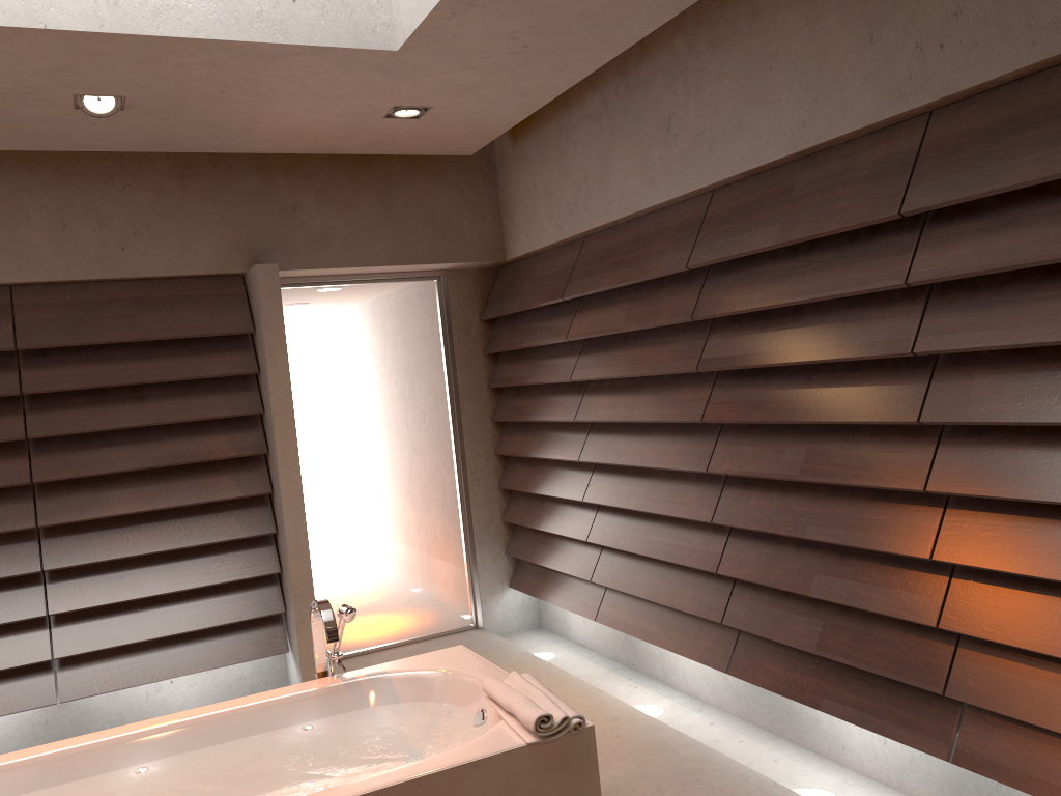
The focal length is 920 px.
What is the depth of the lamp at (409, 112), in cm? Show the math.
Edge pixels: (386, 112), (426, 113)
Physical size ≈ 16.0 cm
Apparent size = sqrt((426 - 386)^2 + (113 - 112)^2) = 40 px
Depth = focal length * physical size / apparent size = 920 * 16.0 / 40 = 368.0 cm
